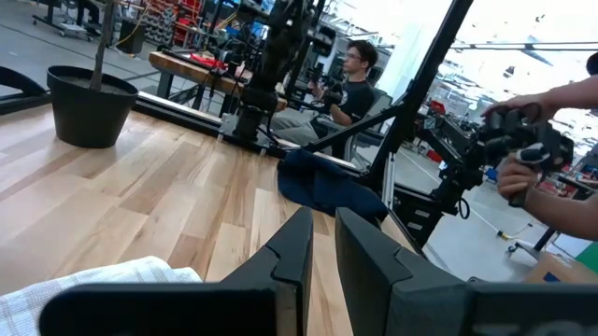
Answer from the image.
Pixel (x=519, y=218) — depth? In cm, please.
Roughly 515.8cm.

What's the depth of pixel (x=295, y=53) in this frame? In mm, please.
Roughly 597mm.

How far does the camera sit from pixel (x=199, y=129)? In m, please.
Roughly 0.732m.

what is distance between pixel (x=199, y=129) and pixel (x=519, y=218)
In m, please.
Roughly 6.038m.

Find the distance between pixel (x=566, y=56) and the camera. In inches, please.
Roughly 158.4in.

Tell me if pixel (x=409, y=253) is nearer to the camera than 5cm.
No.

